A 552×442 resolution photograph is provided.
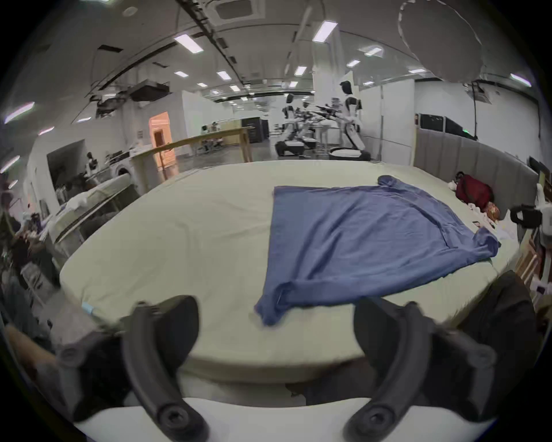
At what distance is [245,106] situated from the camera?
257.67 inches

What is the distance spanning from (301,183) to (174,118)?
24.516 ft

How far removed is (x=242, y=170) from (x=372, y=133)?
3611 mm

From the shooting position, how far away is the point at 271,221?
40.8 cm

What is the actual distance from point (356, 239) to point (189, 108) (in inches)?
315.19

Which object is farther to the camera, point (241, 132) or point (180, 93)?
point (180, 93)

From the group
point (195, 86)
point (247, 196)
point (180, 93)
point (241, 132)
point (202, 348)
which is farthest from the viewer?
point (195, 86)

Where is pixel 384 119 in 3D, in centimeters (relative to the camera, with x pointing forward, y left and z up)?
(243.5, -222.1, 210.2)

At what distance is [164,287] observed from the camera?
0.242 metres

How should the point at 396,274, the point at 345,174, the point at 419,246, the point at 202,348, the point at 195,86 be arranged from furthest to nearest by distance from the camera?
the point at 195,86, the point at 345,174, the point at 419,246, the point at 396,274, the point at 202,348

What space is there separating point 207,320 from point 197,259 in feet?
0.468

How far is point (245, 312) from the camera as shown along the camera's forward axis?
20.7 centimetres

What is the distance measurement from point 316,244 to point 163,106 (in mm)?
8201

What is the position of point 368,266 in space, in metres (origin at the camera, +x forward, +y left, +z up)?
(0.249, -0.161, -0.078)

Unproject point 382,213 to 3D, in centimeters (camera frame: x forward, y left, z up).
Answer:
(39.7, -30.0, 2.3)

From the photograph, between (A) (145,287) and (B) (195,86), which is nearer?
(A) (145,287)

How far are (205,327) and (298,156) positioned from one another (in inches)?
148.92

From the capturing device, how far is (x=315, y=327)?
18.0 cm

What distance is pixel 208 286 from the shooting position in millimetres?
248

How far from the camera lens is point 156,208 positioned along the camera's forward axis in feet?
1.879

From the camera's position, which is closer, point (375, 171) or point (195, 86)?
point (375, 171)

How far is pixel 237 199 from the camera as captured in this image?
0.558 m

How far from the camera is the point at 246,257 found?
307 millimetres
